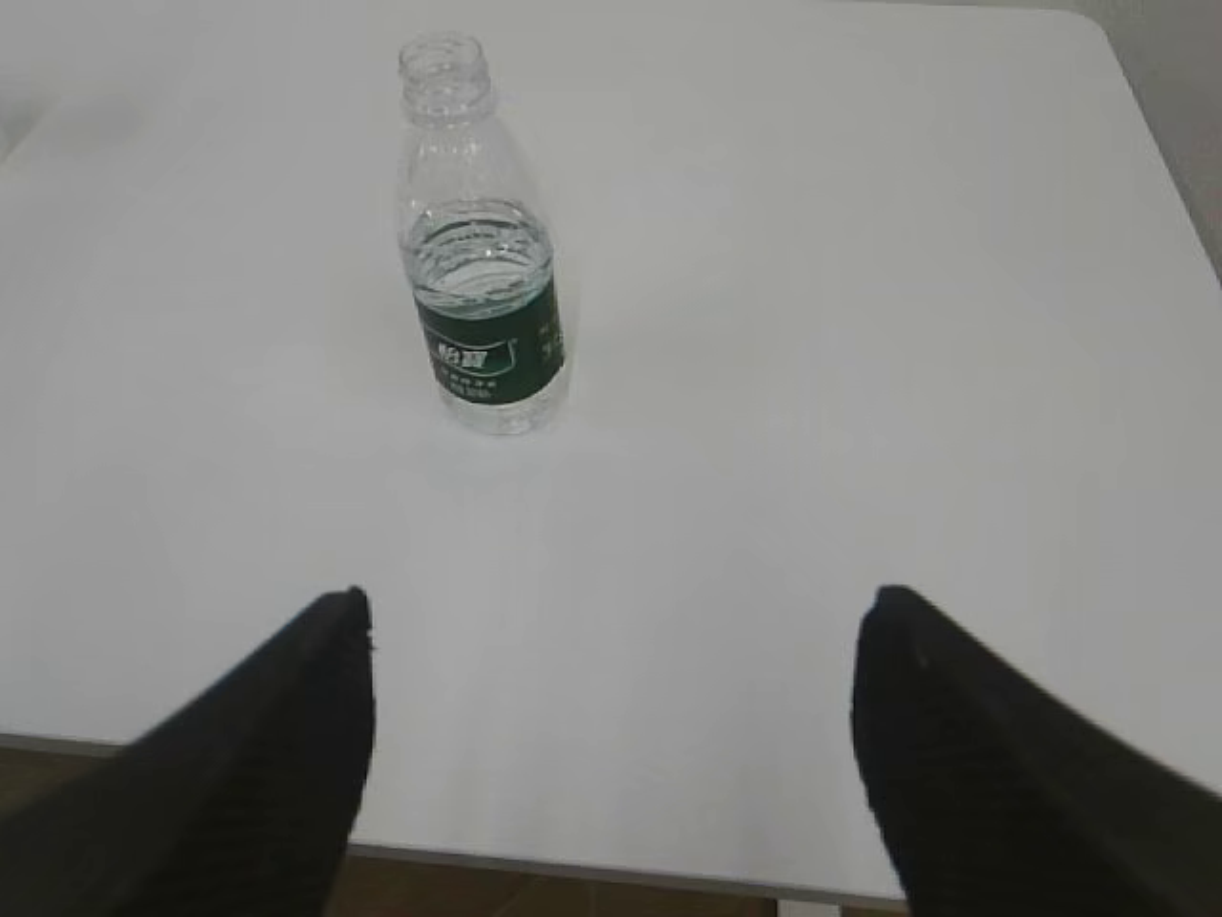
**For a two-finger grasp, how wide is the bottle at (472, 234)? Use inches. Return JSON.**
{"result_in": 2.2}

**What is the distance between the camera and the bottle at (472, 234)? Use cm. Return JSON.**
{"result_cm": 34.9}

